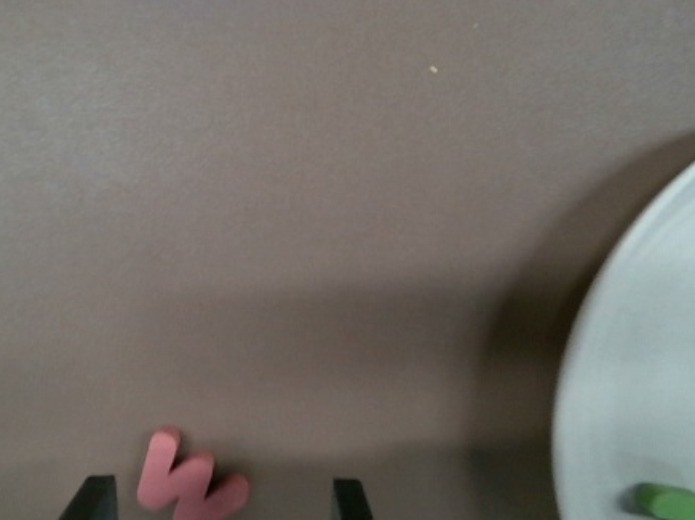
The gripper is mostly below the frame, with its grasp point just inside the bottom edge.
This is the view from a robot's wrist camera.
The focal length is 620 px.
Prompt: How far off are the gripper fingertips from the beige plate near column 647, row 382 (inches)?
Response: 5.3 in.

